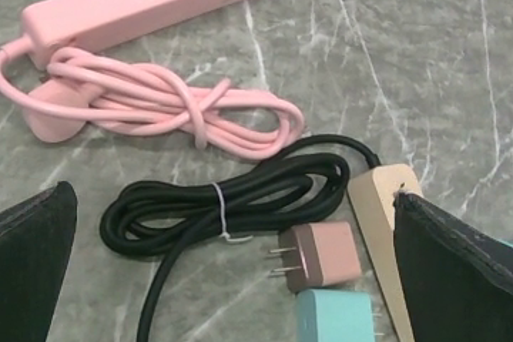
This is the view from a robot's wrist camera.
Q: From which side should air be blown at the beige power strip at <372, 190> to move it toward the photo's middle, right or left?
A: right
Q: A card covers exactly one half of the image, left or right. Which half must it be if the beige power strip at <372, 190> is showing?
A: left
